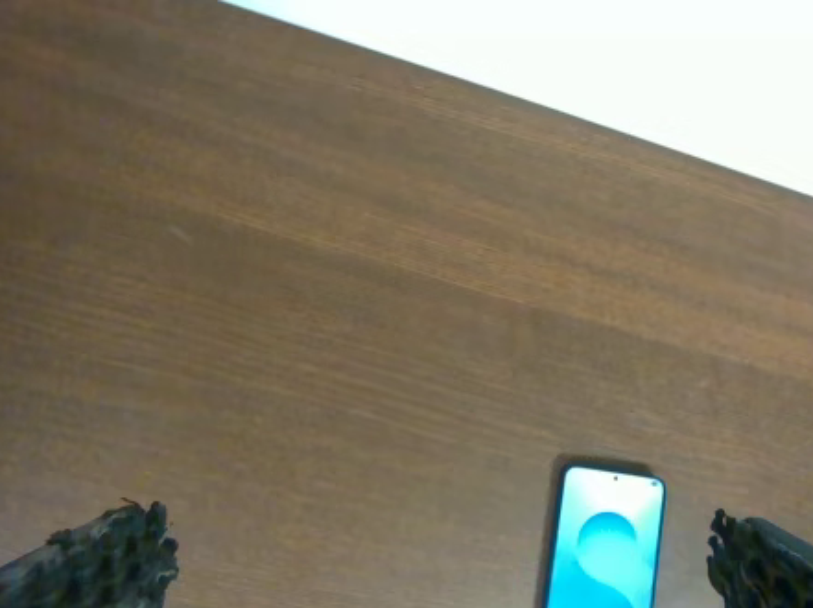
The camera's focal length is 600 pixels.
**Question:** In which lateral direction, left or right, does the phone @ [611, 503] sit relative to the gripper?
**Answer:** Right.

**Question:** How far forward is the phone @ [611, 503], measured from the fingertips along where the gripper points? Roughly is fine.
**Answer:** 25cm.

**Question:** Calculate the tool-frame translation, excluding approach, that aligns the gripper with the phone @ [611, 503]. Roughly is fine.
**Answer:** Right 11cm, down 21cm.

